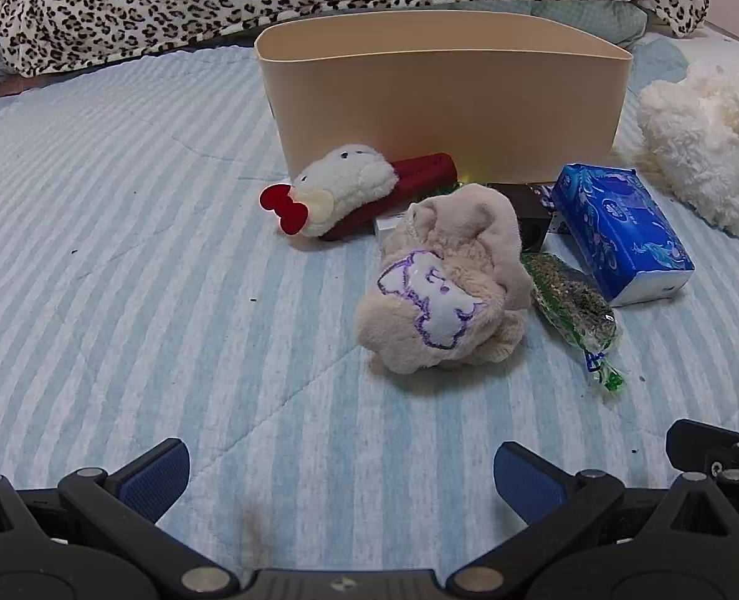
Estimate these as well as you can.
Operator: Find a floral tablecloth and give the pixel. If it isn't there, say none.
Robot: none
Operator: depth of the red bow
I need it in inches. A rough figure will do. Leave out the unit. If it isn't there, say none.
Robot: 11
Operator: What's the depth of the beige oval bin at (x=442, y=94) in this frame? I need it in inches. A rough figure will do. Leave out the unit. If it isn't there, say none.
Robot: 11
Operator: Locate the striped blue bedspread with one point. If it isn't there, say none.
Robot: (x=62, y=251)
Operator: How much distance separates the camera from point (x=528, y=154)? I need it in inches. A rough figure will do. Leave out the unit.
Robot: 13
